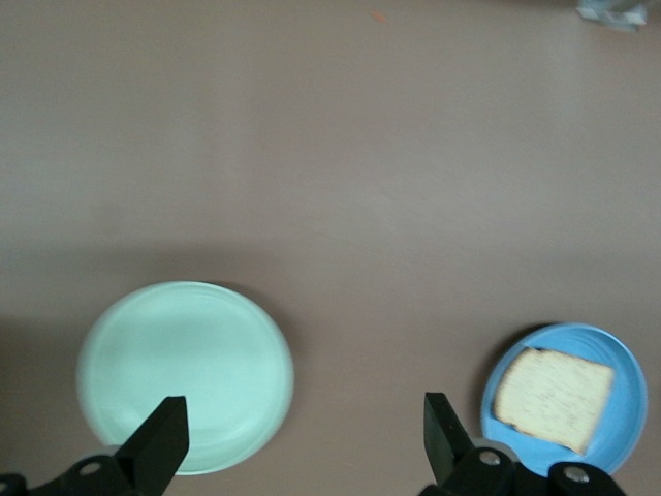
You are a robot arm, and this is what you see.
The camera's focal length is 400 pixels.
### Is the mint-green plate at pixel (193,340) less than 20 cm away from the gripper tips or not?
No.

### Which side of the fingers is the slice on, and how far over? (Unit: cm)
Right 25.5 cm.

### 42 cm forward along the gripper axis — would that still leave it short of the slice?
No.

